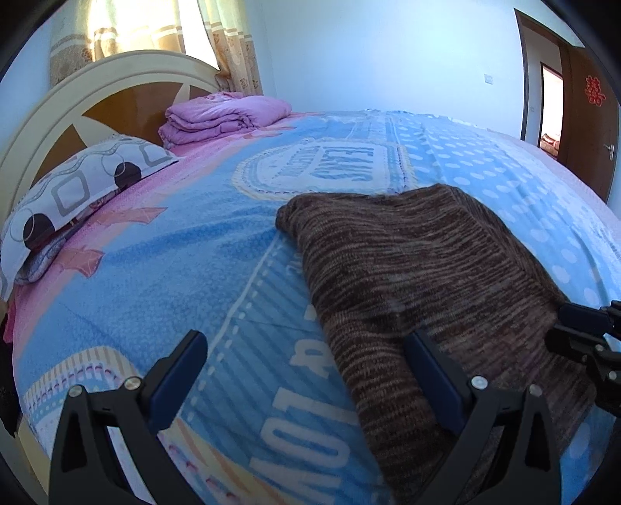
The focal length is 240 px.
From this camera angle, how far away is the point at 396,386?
8.1cm

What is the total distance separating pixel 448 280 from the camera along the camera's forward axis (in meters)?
0.127

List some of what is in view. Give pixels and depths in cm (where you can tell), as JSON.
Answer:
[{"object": "patterned pillow", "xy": [78, 186]}, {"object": "brown striped knit garment", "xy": [419, 264], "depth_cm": 13.5}, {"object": "folded pink quilt", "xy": [225, 115], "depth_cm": 75.2}, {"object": "headboard", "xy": [50, 112]}, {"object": "door", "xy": [582, 115]}]

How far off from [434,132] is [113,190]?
92.4cm

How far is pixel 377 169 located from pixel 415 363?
1.096 ft

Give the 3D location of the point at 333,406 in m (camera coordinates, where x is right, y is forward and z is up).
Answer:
(0.016, 0.108, -0.075)

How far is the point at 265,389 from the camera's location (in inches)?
4.59

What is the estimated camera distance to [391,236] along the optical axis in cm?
15.3

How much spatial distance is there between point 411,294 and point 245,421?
4.39 inches

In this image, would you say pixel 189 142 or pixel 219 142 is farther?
pixel 189 142

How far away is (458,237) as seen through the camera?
155 millimetres

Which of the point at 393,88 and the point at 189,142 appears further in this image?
the point at 393,88

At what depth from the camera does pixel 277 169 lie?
0.390 metres

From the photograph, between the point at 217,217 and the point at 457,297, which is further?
the point at 217,217

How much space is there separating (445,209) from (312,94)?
2.275 meters

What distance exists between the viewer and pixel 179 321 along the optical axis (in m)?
0.153

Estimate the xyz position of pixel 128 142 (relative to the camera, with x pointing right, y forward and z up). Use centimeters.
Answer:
(-46.7, 44.2, 32.5)

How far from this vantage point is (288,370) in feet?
0.412
